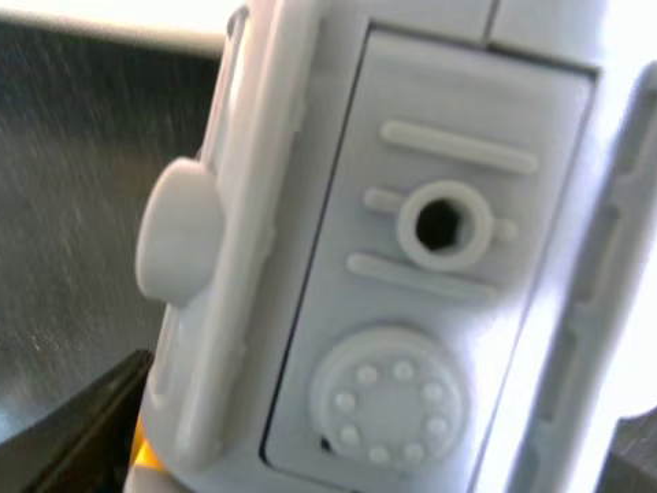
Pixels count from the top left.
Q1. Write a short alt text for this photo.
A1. Blurry close-up of a grey plastic object with molded details over a dark surface.

Q2. Give me the range from the camera to the grey toy at (x=400, y=274). (in metres)
A2. 0.06 meters

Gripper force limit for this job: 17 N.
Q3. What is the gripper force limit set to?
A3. The gripper force limit is 17 N.

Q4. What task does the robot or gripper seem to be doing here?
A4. Possibly handling or inspecting a plastic object

Q5. please estimate depth for the spot at (x=403, y=130)
(in metres)
A5. 0.06 meters

Q6. does the spot at (x=303, y=163) exceed 0.09 meters in distance from the camera
A6. no

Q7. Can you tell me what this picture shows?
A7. It shows a grey plastic object very close to the camera, with a panel that has raised bars, a ring around a dark hole and a round disc with a circle of small bumps.

